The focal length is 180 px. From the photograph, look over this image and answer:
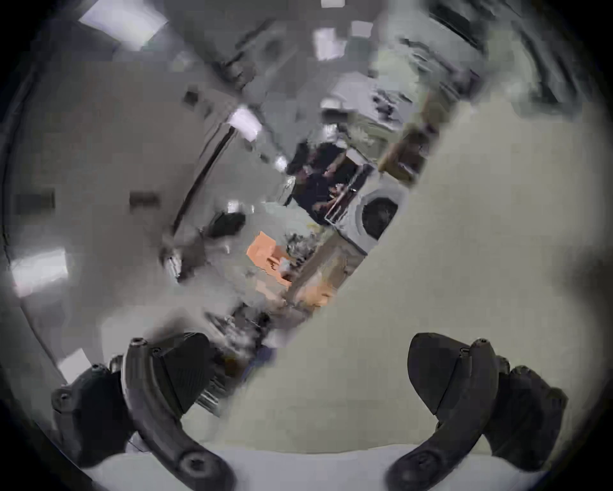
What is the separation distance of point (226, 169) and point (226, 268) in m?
4.00

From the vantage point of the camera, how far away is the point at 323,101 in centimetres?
602.9

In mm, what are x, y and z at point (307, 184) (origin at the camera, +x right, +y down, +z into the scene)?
(10, -720, 2050)

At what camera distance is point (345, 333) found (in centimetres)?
53.2

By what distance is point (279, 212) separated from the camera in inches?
275.86

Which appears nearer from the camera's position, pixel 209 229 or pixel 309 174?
pixel 309 174

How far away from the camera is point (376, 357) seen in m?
0.34

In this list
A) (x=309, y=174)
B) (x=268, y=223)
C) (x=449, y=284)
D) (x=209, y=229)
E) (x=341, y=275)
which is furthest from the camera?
(x=268, y=223)

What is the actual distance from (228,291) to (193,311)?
172.2 cm

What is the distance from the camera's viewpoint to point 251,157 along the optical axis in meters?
7.55

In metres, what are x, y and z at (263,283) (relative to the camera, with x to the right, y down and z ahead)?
(-1.584, 1.387, 6.458)

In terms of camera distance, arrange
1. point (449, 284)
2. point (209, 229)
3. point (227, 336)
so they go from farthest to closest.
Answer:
1. point (209, 229)
2. point (227, 336)
3. point (449, 284)

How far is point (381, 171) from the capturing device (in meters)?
1.33

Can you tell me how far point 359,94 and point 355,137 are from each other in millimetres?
5191

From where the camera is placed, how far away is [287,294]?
1.70m

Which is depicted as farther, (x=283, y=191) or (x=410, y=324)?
(x=283, y=191)

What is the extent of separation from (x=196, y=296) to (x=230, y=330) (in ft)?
7.83

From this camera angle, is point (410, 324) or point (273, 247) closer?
point (410, 324)

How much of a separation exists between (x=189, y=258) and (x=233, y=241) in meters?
2.00

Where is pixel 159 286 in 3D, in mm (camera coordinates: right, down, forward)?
(-5444, 1490, 5167)

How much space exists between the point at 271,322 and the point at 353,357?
544.7cm

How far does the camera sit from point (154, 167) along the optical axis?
11.170 ft

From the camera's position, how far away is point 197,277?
5583mm
